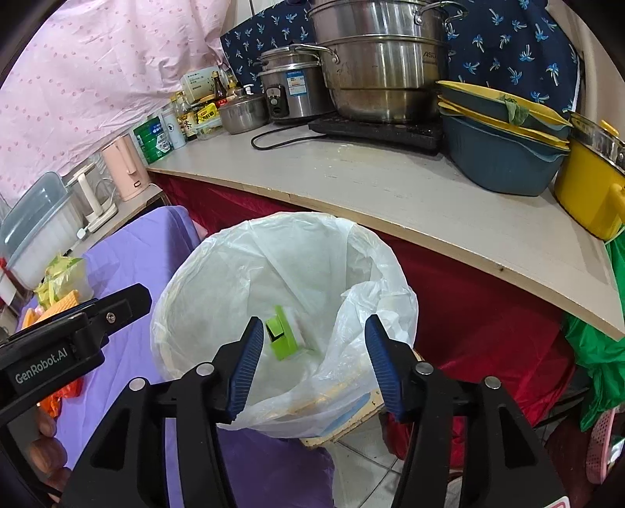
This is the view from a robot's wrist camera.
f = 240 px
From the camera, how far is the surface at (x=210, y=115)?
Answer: 85.6 cm
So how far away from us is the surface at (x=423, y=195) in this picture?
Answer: 28.0 cm
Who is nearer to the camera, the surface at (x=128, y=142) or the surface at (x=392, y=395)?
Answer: the surface at (x=392, y=395)
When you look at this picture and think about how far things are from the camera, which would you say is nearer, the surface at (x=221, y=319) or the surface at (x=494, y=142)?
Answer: the surface at (x=494, y=142)
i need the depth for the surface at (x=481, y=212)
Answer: 24.3 cm
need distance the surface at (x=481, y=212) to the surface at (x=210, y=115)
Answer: 108.1 cm
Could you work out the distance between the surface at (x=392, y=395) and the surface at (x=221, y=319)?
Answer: 29.9 cm
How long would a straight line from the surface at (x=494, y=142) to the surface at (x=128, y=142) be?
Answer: 101.3 cm
